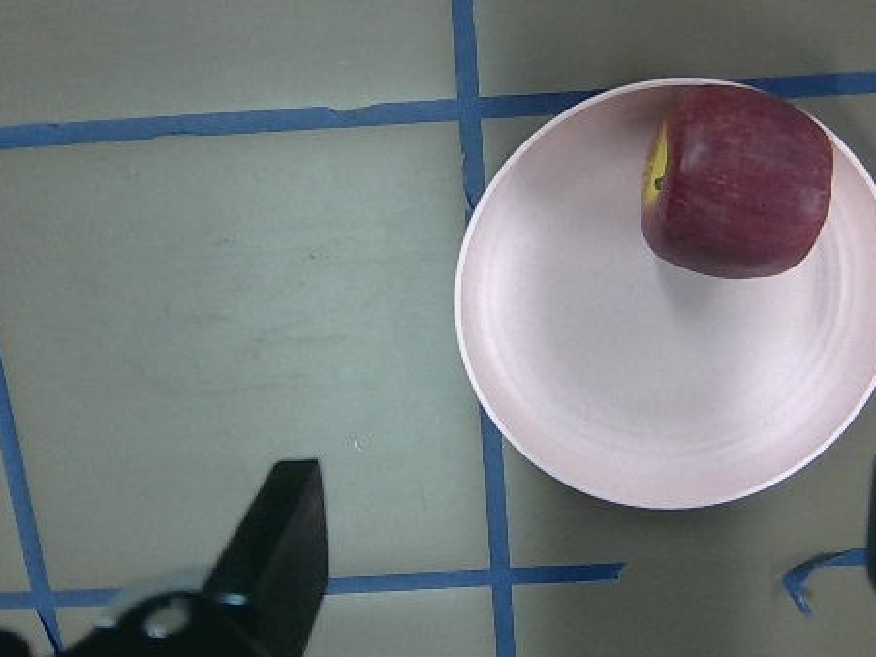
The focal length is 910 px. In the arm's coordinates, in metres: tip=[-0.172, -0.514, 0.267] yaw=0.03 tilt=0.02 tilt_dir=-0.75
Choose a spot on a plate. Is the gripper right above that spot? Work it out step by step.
Plate: at (657, 384)
Where the gripper would land: (560, 221)
Offset right in the image ≈ 0.046 m
Offset up in the image ≈ -0.081 m
Image right, in the arm's axes = (cos(yaw), sin(yaw)) = (cos(0.03), sin(0.03)) = (1.000, 0.030)
Image up, in the arm's axes = (-sin(yaw), cos(yaw)) = (-0.030, 1.000)
Move = offset right × image right + offset up × image up = 0.046 × (1.000, 0.030) + (-0.081) × (-0.030, 1.000) = (0.048, -0.080) m
Target = tip + move = (-0.172, -0.514) + (0.048, -0.080) = (-0.124, -0.594) m
Distance to move = √(0.048² + (-0.080)²) = 0.093 m
Lined up (within 0.02 m)? 0.093 ≥ 0.02, so no
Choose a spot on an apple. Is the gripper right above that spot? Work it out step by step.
Apple: at (739, 161)
Where the gripper would land: (560, 221)
Offset right in the image ≈ 0.065 m
Offset up in the image ≈ 0.033 m
Image right, in the arm's axes = (cos(yaw), sin(yaw)) = (cos(0.03), sin(0.03)) = (1.000, 0.030)
Image up, in the arm's axes = (-sin(yaw), cos(yaw)) = (-0.030, 1.000)
Move = offset right × image right + offset up × image up = 0.065 × (1.000, 0.030) + 0.033 × (-0.030, 1.000) = (0.064, 0.035) m
Target = tip + move = (-0.172, -0.514) + (0.064, 0.035) = (-0.108, -0.479) m
Distance to move = √(0.064² + 0.035²) = 0.073 m
Lined up (within 0.02 m)? 0.073 ≥ 0.02, so no
